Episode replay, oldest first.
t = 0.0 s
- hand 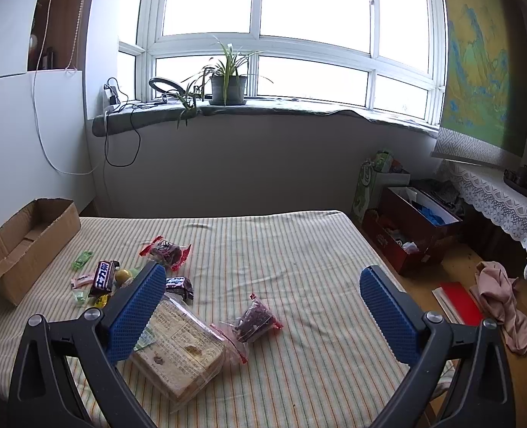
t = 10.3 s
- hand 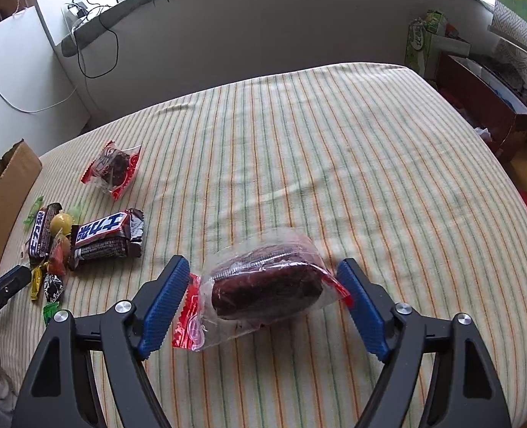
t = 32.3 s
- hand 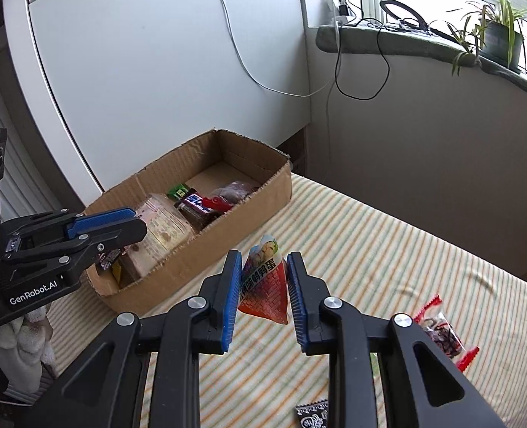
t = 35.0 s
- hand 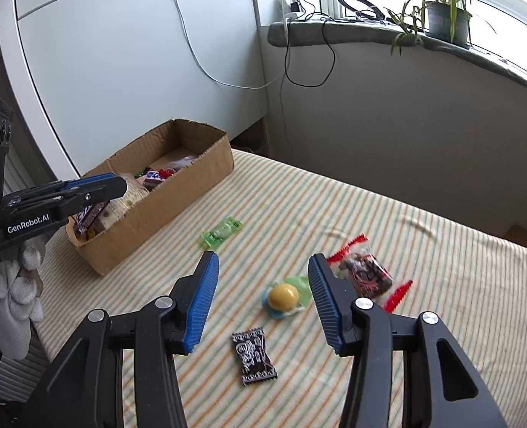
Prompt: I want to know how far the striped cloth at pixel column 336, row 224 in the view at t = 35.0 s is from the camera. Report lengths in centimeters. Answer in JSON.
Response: {"estimate_cm": 26.5}

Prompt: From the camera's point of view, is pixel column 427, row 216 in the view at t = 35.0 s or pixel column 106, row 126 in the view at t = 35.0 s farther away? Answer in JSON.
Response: {"estimate": "pixel column 106, row 126 in the view at t = 35.0 s"}

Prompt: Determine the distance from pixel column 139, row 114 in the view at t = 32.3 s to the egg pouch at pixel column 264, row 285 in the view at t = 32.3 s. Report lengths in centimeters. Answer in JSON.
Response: {"estimate_cm": 35.4}

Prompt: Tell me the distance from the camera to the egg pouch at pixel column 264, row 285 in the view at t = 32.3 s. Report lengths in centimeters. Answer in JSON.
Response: {"estimate_cm": 10.7}

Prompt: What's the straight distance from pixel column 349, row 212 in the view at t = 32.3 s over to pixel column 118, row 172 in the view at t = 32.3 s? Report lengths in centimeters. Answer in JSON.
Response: {"estimate_cm": 36.2}

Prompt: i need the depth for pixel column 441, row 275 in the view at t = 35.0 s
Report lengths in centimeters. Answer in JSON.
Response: {"estimate_cm": 19.6}

